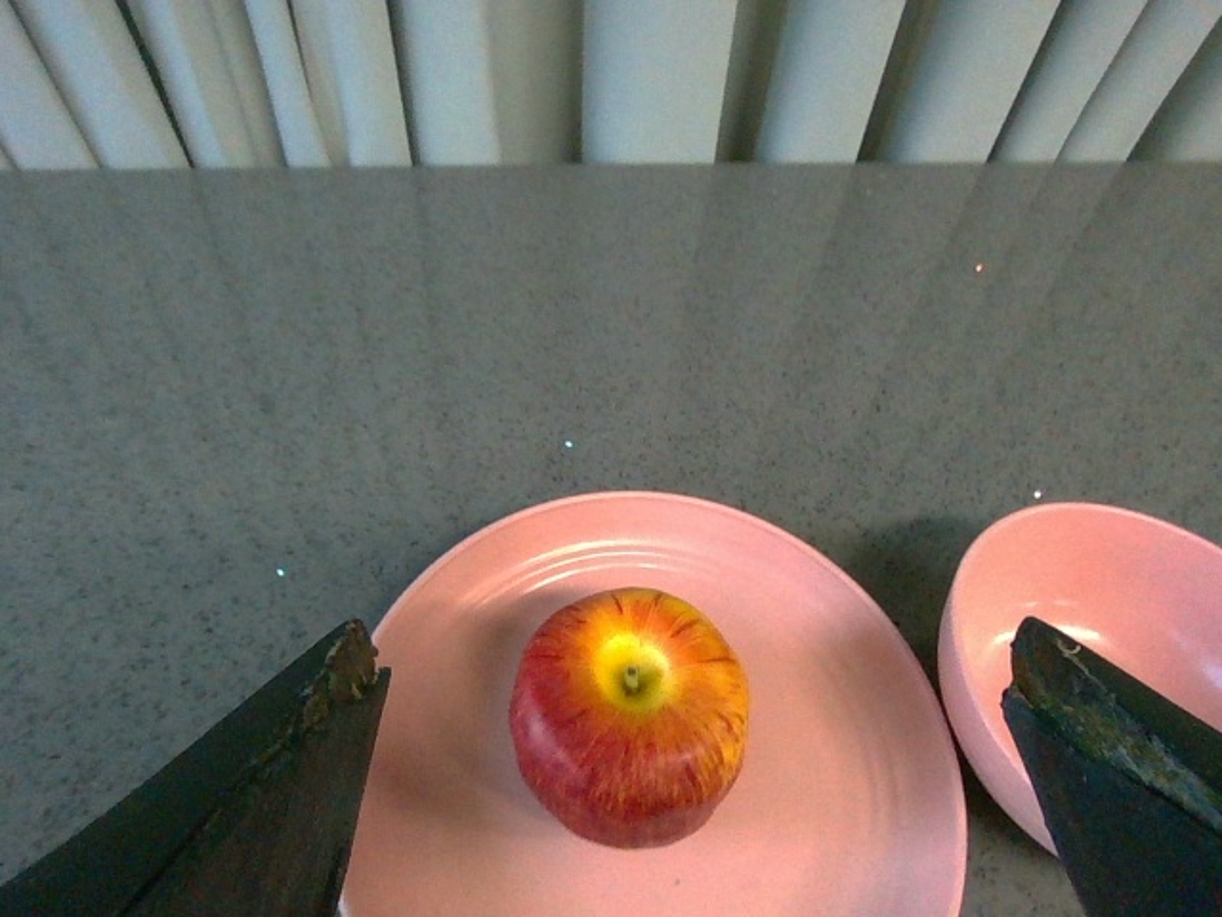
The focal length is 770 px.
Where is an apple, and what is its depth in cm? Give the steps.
Pixel: (631, 698)
Edges: (629, 589), (629, 847)
Apparent size = 847 - 589 = 258 px
True size: about 7.0 cm
Distance = focal length * true size / apparent size = 770 * 7.0 / 258 = 20.9 cm
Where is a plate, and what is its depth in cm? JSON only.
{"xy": [842, 820], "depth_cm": 24.9}
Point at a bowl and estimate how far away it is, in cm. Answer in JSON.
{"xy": [1117, 577], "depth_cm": 28.8}
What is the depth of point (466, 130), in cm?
49.2
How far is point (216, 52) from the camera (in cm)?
42.8
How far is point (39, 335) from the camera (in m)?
0.38
